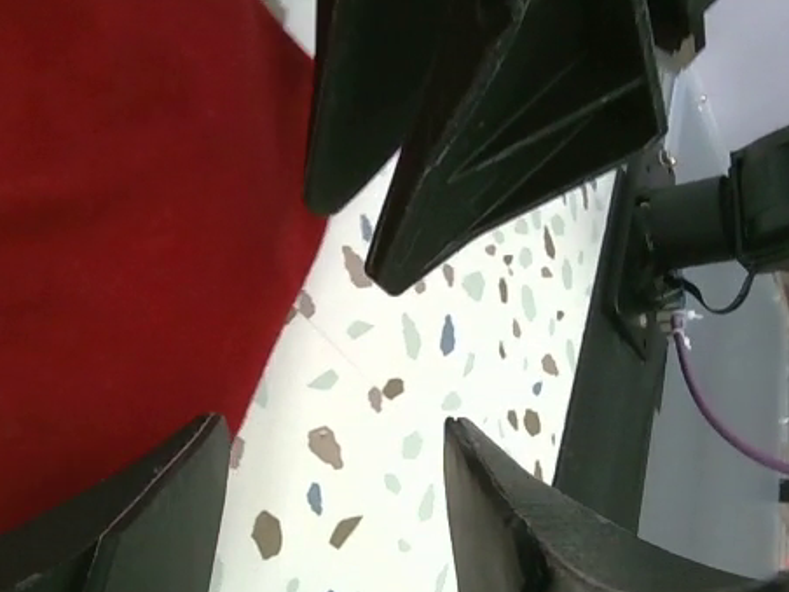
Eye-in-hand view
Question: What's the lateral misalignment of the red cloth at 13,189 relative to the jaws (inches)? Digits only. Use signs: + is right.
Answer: -3.1

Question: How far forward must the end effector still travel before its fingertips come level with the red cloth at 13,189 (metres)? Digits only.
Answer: 0.052

